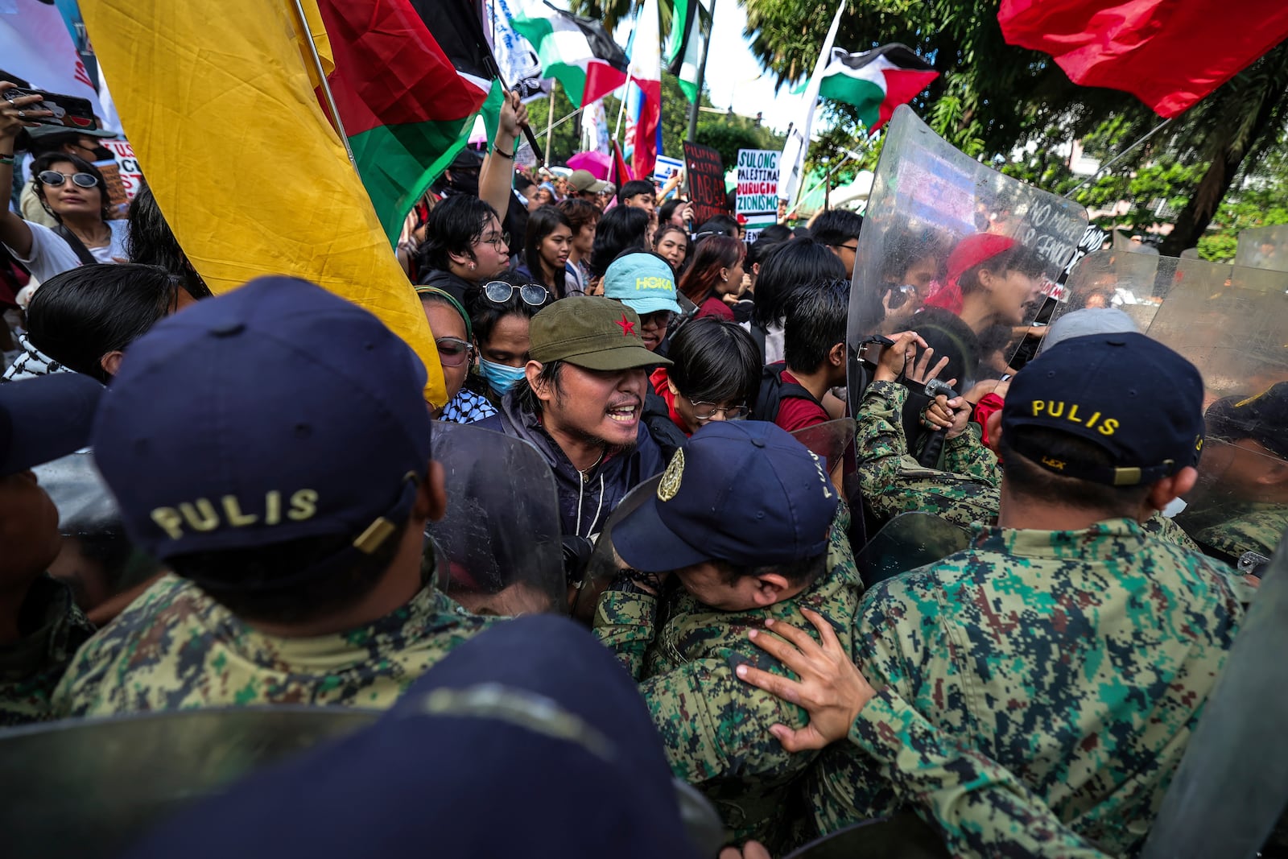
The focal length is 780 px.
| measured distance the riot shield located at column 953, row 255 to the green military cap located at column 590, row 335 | 0.7m |
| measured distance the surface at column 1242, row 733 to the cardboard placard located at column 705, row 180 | 4.2m |
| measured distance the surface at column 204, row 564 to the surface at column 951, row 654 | 0.7m |
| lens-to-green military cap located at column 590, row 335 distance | 1.3m |
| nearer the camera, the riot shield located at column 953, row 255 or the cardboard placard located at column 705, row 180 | the riot shield |
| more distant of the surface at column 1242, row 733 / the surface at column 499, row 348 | the surface at column 499, row 348 |
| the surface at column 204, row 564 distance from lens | 0.6m |
